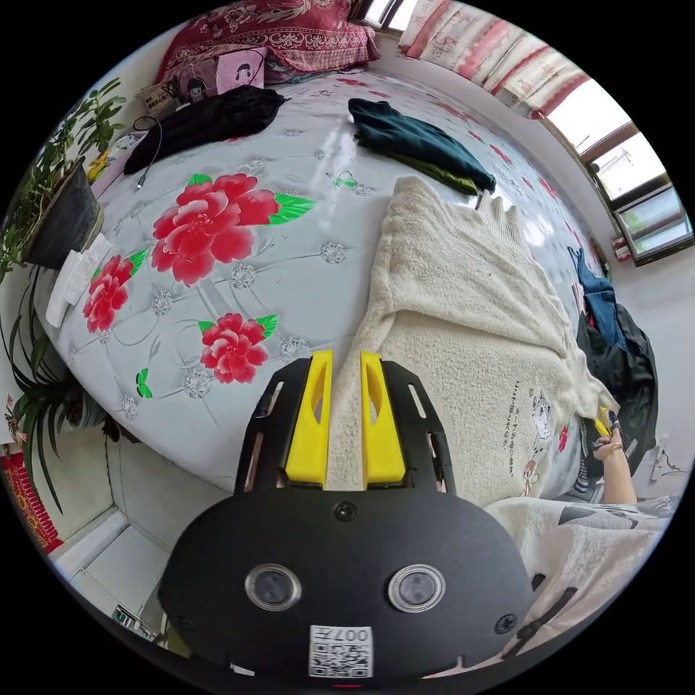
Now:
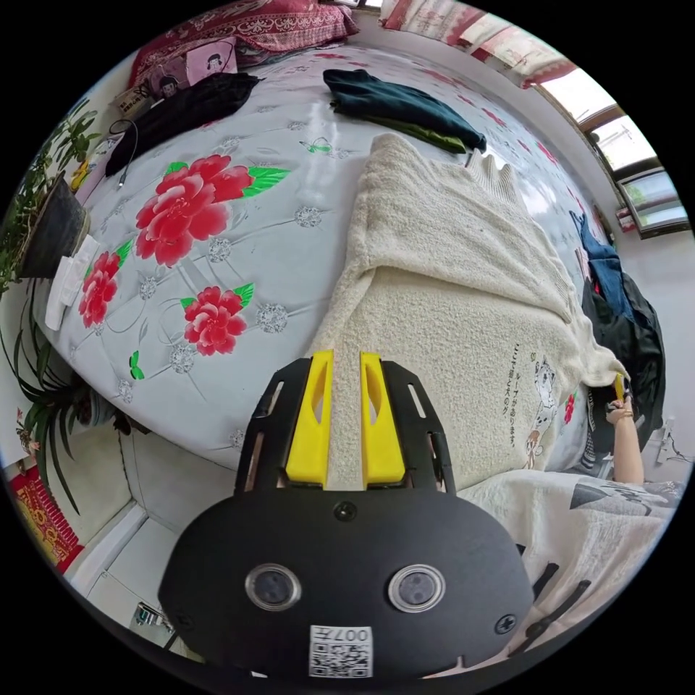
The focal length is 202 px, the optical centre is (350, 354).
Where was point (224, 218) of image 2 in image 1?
[248, 243]
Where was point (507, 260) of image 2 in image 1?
[511, 303]
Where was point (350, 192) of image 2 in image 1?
[373, 231]
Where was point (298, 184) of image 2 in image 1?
[324, 217]
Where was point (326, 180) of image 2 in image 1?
[351, 217]
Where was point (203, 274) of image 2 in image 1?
[225, 299]
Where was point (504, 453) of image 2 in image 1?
[503, 482]
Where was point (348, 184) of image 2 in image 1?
[371, 223]
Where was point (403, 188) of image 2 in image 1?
[425, 234]
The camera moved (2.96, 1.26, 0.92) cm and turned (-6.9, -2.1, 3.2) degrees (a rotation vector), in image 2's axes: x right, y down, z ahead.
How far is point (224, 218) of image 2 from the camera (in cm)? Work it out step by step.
In image 1: (248, 243)
Lens distortion: too large to triangulate
Estimated depth ≈ 18.4 cm
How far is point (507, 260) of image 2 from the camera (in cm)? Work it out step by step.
In image 1: (511, 303)
Lens distortion: too large to triangulate
Estimated depth ≈ 22.7 cm
